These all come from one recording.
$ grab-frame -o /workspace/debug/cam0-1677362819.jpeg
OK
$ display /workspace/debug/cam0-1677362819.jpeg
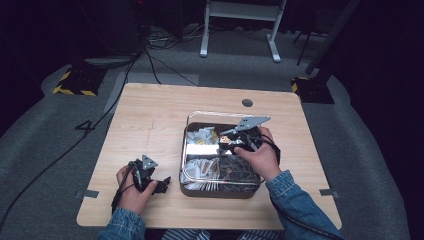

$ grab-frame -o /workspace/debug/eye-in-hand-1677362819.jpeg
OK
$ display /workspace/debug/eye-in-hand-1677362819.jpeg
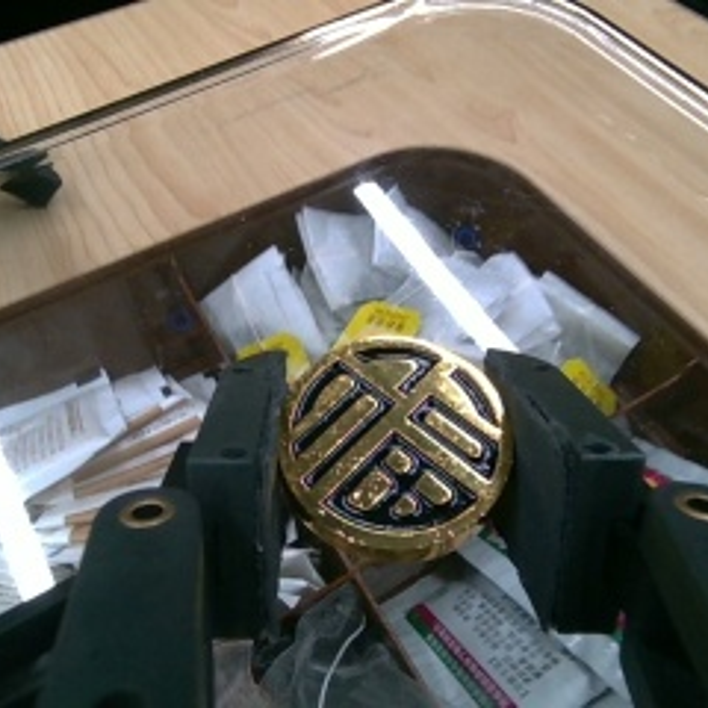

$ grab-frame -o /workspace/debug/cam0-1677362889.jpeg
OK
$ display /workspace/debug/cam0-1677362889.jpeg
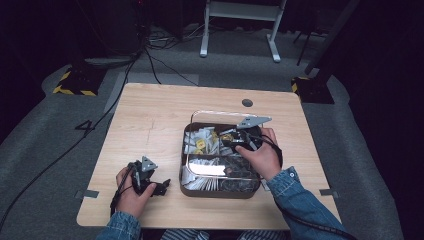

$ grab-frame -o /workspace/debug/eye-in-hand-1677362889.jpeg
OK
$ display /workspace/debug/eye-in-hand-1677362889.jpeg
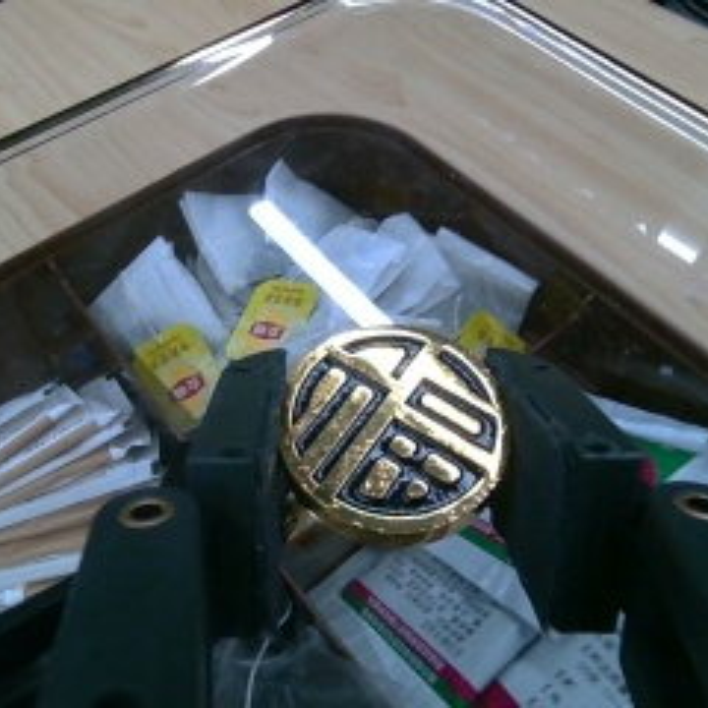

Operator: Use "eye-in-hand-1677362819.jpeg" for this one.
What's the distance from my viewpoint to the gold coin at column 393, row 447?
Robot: about 3.5 inches
